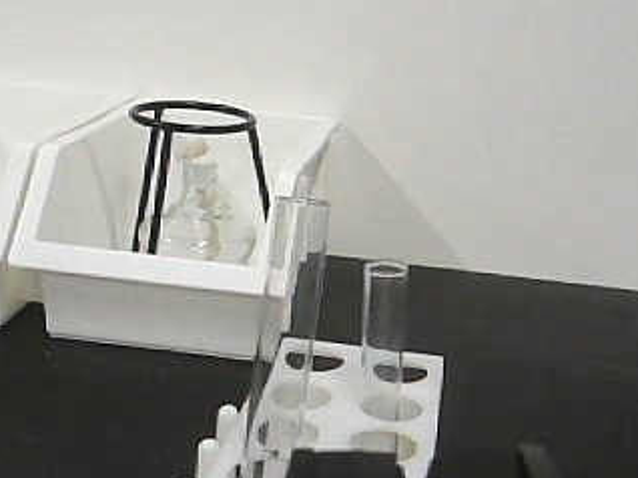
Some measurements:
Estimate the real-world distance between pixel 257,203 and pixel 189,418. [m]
0.207 m.
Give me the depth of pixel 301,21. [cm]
75.7 cm.
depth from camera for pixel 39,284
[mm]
662 mm.
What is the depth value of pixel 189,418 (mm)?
537 mm.
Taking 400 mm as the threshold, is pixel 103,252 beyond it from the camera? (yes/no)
Yes.
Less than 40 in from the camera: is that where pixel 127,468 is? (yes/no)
Yes.
